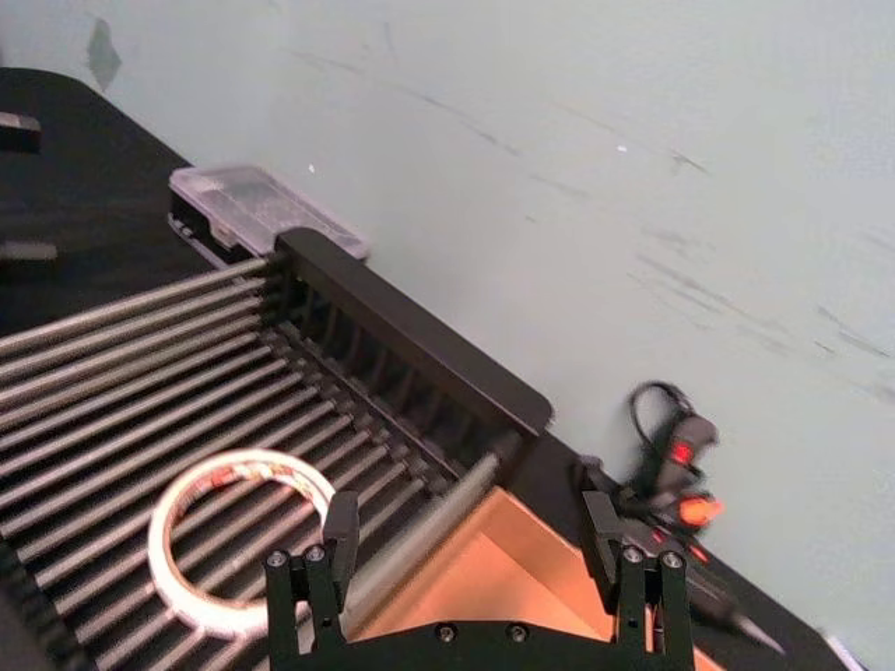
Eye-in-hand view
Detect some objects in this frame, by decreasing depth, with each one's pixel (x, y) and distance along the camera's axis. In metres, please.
clear plastic case: [244, 206], 0.454 m
orange box: [502, 562], 0.327 m
white tape roll: [217, 617], 0.238 m

